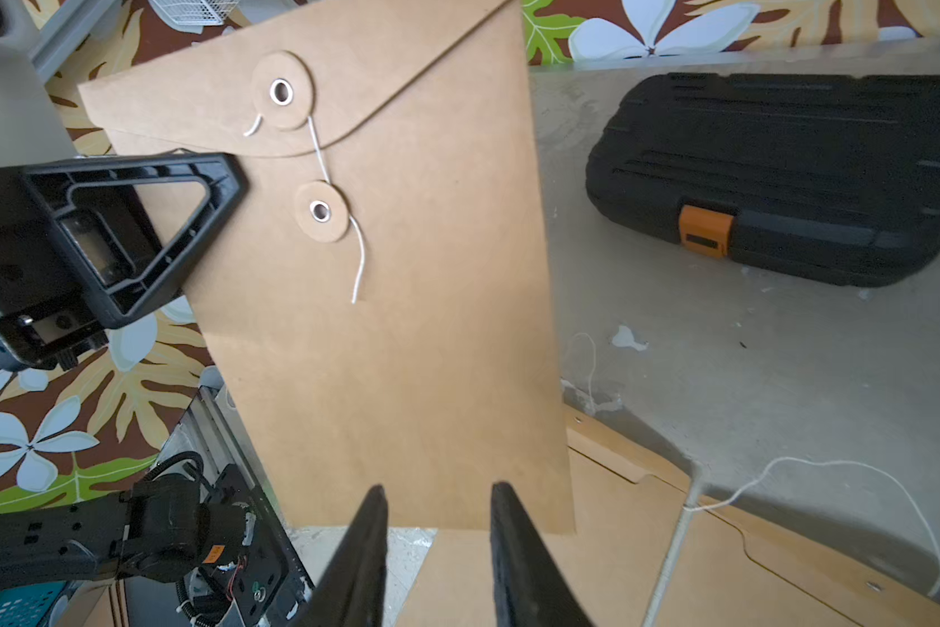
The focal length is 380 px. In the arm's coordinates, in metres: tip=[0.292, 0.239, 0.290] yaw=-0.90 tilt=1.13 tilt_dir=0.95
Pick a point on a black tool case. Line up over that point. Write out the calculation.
Black tool case: at (773, 177)
Going straight down, the gripper lands at: (558, 532)
Gap right in the image ≈ 0.178 m
Gap up in the image ≈ 0.220 m
Image right, in the arm's axes = (cos(yaw), sin(yaw)) = (cos(-0.90), sin(-0.90)) = (0.622, -0.783)
Image up, in the arm's axes = (-sin(yaw), cos(yaw)) = (0.783, 0.622)
Move = gap right × image right + gap up × image up = 0.178 × (0.622, -0.783) + 0.220 × (0.783, 0.622) = (0.283, -0.003) m
Goal = tip + move = (0.292, 0.239) + (0.283, -0.003) = (0.575, 0.236) m
Distance to move = √(0.283² + (-0.003)²) = 0.283 m
Lined up before the move (within 0.02 m)? 0.283 ≥ 0.02, so no
